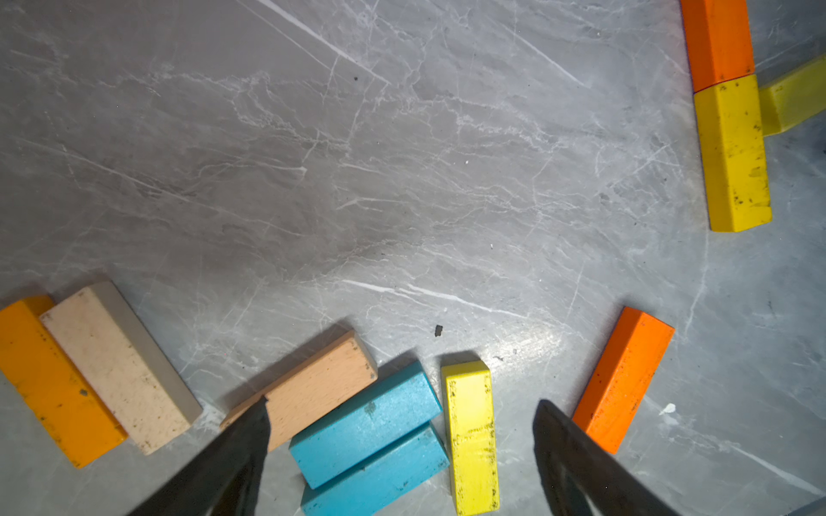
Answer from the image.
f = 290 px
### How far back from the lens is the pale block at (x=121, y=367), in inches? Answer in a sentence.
Seen from the camera, the pale block at (x=121, y=367) lies at a depth of 6 in.

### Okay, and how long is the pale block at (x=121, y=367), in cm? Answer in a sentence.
The actual length of the pale block at (x=121, y=367) is close to 9 cm.

